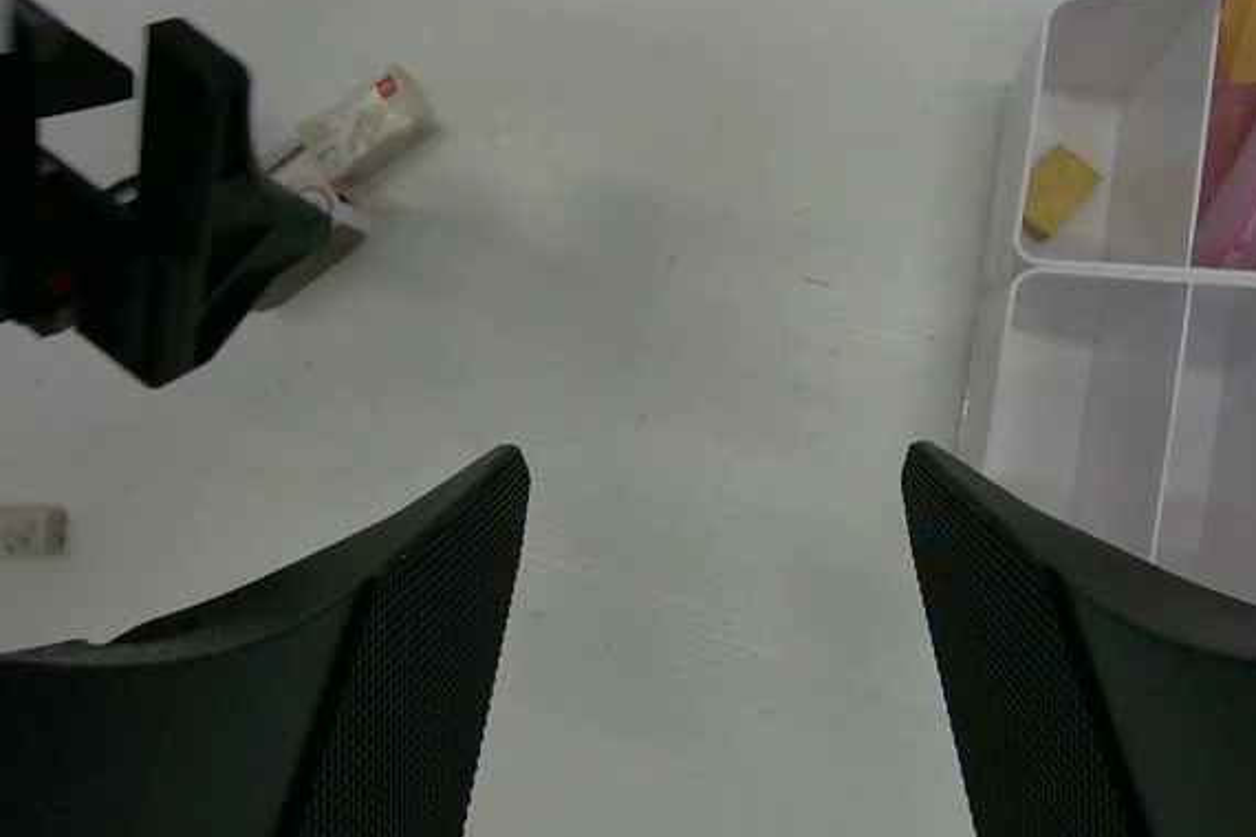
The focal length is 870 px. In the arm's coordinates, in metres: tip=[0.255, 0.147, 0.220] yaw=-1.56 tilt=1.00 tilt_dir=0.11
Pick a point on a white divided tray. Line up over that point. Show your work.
White divided tray: pixel (1213, 419)
Going straight down, the gripper lands at: (796, 440)
Gap right in the picture ≈ 0.162 m
Gap up in the picture ≈ 0.008 m
Picture right, in the arm's axes = (cos(yaw), sin(yaw)) = (cos(-1.56), sin(-1.56)) = (0.011, -1.000)
Picture up, in the arm's axes = (-sin(yaw), cos(yaw)) = (1.000, 0.011)
Move = gap right * picture right + gap up * picture up = 0.162 * (0.011, -1.000) + 0.008 * (1.000, 0.011) = (0.010, -0.162) m
New position = tip + move = (0.255, 0.147) + (0.010, -0.162) = (0.265, -0.015) m
Distance to move = sqrt(0.010^2 + (-0.162)^2) = 0.162 m
Already lined up (within 0.02 m)? 0.162 >= 0.02, so no
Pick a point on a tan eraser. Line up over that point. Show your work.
Tan eraser: pixel (1065, 181)
Going straight down, the gripper lands at: (796, 440)
Gap right in the picture ≈ 0.107 m
Gap up in the picture ≈ 0.102 m
Picture right, in the arm's axes = (cos(yaw), sin(yaw)) = (cos(-1.56), sin(-1.56)) = (0.011, -1.000)
Picture up, in the arm's axes = (-sin(yaw), cos(yaw)) = (1.000, 0.011)
Move = gap right * picture right + gap up * picture up = 0.107 * (0.011, -1.000) + 0.102 * (1.000, 0.011) = (0.103, -0.106) m
New position = tip + move = (0.255, 0.147) + (0.103, -0.106) = (0.358, 0.041) m
Distance to move = sqrt(0.103^2 + (-0.106)^2) = 0.148 m
Already lined up (within 0.02 m)? 0.148 >= 0.02, so no
